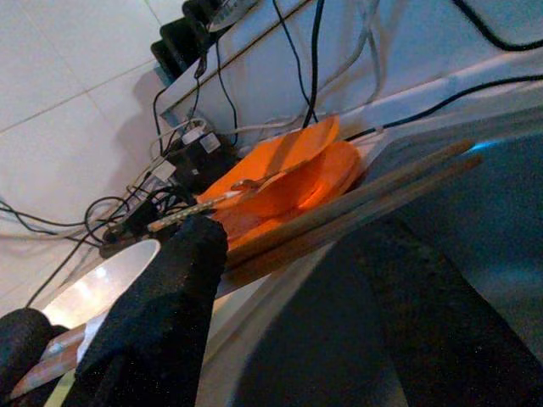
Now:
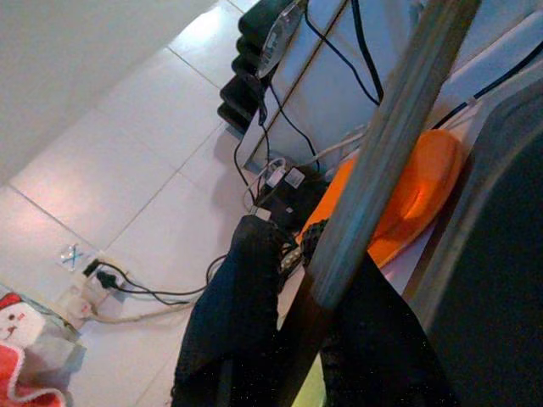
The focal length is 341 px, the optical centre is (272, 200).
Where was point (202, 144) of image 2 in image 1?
[123, 74]
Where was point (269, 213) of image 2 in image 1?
[174, 168]
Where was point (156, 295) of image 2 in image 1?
[19, 217]
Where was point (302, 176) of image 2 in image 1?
[217, 144]
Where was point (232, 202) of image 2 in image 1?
[138, 146]
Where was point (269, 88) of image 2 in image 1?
[214, 45]
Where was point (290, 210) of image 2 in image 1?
[196, 172]
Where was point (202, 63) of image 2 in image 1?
out of view
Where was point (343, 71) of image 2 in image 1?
[288, 60]
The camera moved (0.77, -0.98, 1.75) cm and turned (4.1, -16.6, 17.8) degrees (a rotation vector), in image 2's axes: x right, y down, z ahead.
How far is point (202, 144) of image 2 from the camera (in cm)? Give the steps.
Same point in image 1: (123, 74)
Lens distortion: small
Without the rotation = (123, 74) rotated by (-4.1, 16.6, -17.8) degrees = (207, 142)
Shift in x = 207 - 202 = 5 px, too small to triangulate
Depth ~ 92.8 cm
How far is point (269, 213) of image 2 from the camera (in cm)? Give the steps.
Same point in image 1: (174, 168)
Lens distortion: small
Without the rotation = (174, 168) rotated by (-4.1, 16.6, -17.8) degrees = (273, 208)
Shift in y = 208 - 213 = -5 px, too small to triangulate
Depth ~ 76.3 cm
